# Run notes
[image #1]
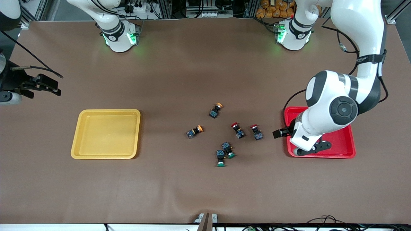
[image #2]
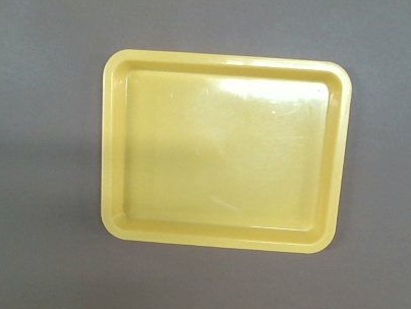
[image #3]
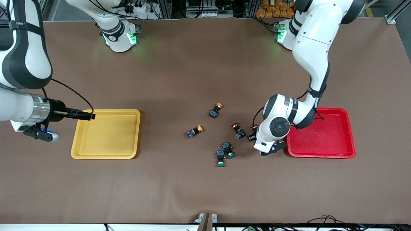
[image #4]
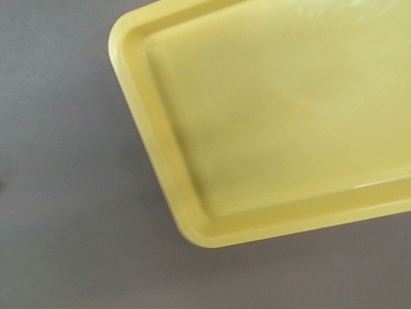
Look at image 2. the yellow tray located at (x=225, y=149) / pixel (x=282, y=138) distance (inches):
3.2
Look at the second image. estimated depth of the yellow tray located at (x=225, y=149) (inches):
22.3
